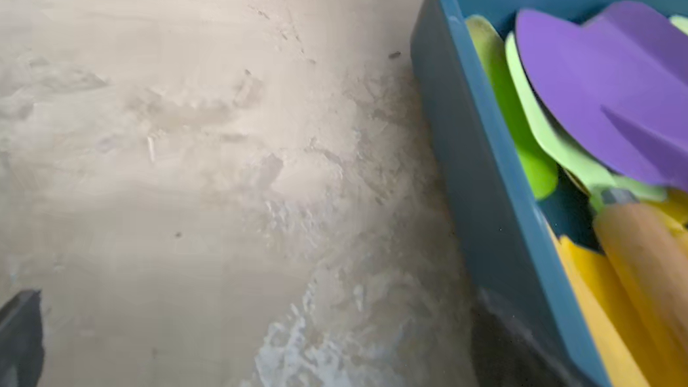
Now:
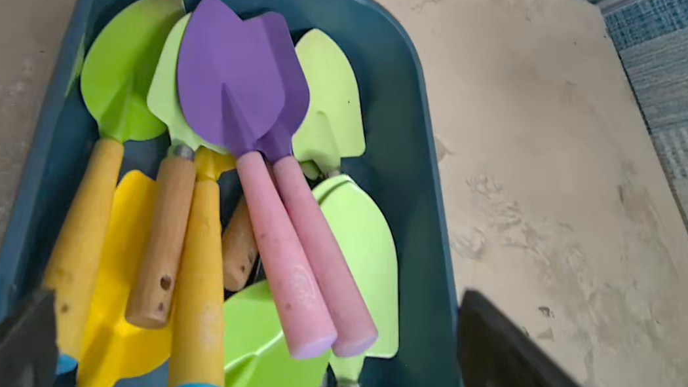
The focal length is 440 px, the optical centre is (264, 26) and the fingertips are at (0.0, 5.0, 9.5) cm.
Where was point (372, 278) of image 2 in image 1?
out of view
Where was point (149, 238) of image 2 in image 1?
[675, 333]
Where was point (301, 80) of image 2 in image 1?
out of view
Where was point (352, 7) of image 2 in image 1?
out of view
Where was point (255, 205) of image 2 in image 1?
out of view
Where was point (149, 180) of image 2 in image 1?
[588, 250]
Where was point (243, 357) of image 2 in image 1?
out of view
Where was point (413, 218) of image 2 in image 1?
out of view
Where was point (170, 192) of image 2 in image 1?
[649, 258]
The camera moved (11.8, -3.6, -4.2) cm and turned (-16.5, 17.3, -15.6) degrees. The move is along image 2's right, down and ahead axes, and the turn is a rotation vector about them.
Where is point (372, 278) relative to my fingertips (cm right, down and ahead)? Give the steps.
Same point in image 1: out of view, so can't triangulate
Estimated depth ≈ 28.7 cm
Right of the camera ≈ 7.1 cm
Down from the camera ≈ 15.5 cm
Offset = (right, down, depth) - fingertips = (7.1, 15.5, 28.7) - (0.0, 5.0, 9.5) = (7.1, 10.5, 19.2) cm
Between the fingers? no
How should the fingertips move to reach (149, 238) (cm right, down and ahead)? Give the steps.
Same point in image 1: (675, 333)
Lens distortion: small
With the camera's turn undone = (675, 333) rotated by (16.5, -17.3, 15.6) degrees = (390, 195)
Disparity in x = 390 - 149 = 241 px
Pixels from centre = 390 - 264 = 126 px
Depth = (focal length × move right - pixels from centre × move ahead) / disparity = (440 × 11.8 - 126 × (-4.2)) / 241 = (5192 - (-529.2)) / 241 = 5721.2 / 241 = 23.7 cm
Right of the camera ≈ -6.2 cm
Down from the camera ≈ 10.7 cm
Offset = (right, down, depth) - fingertips = (-6.2, 10.7, 23.7) - (0.0, 5.0, 9.5) = (-6.2, 5.7, 14.2) cm
Between the fingers? no
